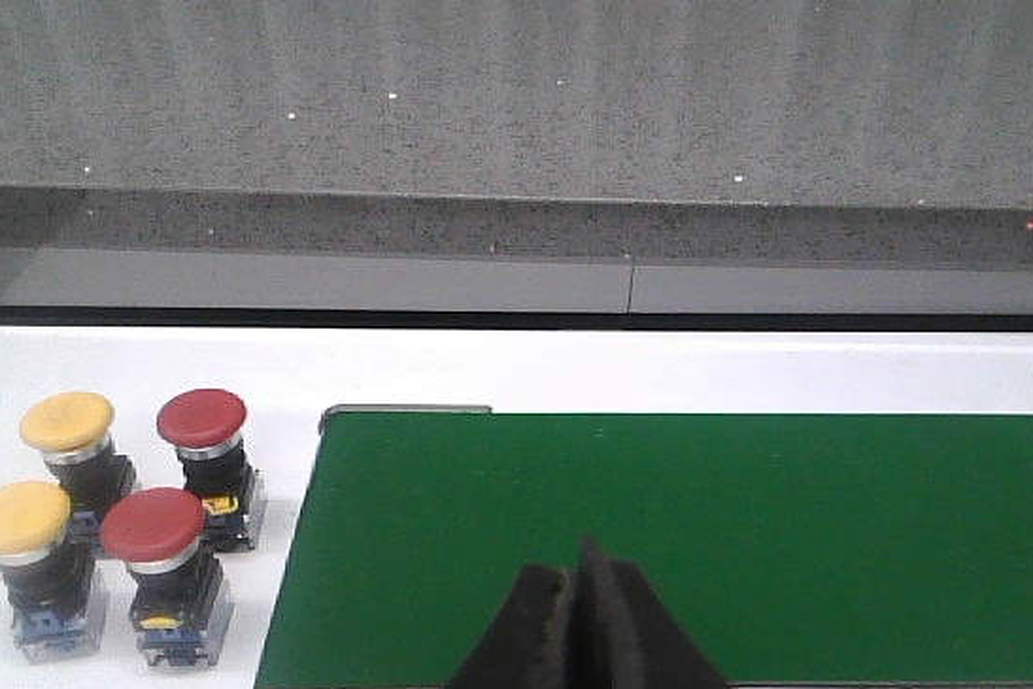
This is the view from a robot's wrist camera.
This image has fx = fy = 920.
Prompt: Measure the width of the red button at (201, 420) from the image. (Unit: inches) Tell me briefly.
Response: Close to 1.5 in.

Prompt: distance from camera to the red button at (201, 420), in inches? Tell me briefly.
Response: 16.3 in from the camera.

